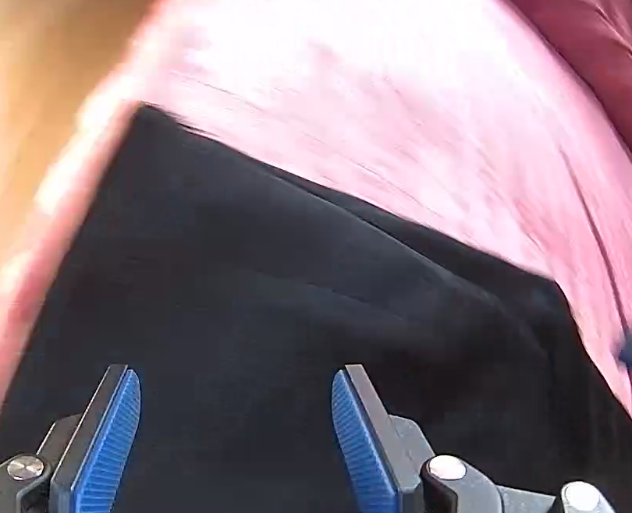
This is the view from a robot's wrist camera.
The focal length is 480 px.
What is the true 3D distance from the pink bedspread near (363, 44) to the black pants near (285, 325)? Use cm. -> 27
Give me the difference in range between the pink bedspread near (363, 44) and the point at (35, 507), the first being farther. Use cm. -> 32
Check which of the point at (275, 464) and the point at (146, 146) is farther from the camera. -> point at (146, 146)
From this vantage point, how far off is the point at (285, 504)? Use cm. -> 18
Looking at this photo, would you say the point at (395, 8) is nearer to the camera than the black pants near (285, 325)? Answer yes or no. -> no
